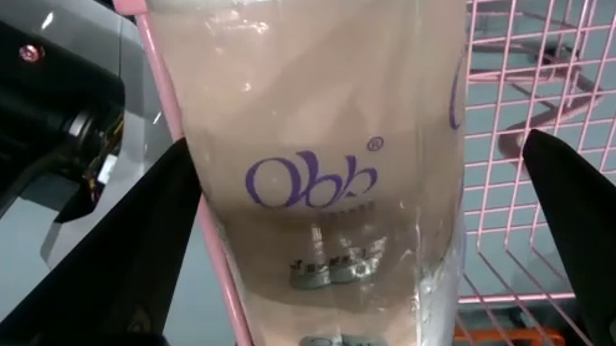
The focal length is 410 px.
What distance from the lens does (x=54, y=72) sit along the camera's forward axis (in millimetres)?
619

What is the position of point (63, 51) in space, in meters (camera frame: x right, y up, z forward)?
(-0.347, 0.174, 0.598)

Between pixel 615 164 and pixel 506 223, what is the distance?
10.8 centimetres

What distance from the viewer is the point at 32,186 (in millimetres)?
876

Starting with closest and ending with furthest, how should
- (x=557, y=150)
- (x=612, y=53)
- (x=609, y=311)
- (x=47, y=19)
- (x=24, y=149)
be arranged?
1. (x=609, y=311)
2. (x=557, y=150)
3. (x=612, y=53)
4. (x=47, y=19)
5. (x=24, y=149)

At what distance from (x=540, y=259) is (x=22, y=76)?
28.39 inches

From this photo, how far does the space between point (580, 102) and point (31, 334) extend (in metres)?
0.350

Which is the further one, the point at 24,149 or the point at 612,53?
the point at 24,149

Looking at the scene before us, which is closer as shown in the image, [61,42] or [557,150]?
[557,150]

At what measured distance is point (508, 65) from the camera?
0.283 m

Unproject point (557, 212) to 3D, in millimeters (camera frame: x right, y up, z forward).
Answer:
(65, -10, 104)

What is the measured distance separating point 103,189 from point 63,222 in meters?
0.087

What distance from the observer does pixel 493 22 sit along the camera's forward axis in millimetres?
267

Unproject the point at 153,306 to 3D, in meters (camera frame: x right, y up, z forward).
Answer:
(-0.034, -0.029, 0.093)

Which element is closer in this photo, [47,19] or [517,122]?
[517,122]

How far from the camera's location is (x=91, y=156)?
0.807 m

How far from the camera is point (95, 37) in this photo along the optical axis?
0.587m

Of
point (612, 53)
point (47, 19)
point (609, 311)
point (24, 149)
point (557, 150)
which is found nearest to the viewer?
point (609, 311)

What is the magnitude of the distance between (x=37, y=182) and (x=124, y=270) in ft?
3.087

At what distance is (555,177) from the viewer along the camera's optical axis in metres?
0.102

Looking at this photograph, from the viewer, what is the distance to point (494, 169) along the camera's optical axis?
1.059ft

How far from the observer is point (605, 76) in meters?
0.293

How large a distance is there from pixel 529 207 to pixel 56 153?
0.734m
